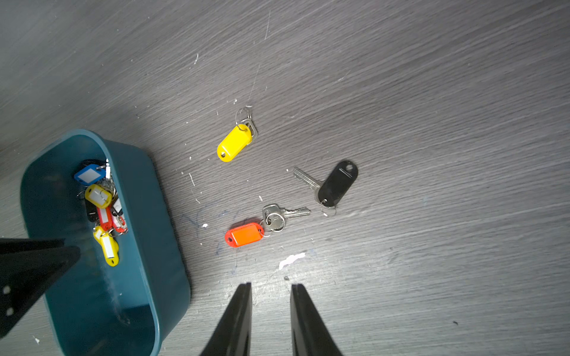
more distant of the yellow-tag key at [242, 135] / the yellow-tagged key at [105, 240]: The yellow-tagged key
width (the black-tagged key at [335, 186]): 0.023 m
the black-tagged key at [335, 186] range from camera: 0.203 m
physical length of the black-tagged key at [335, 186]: 0.049 m
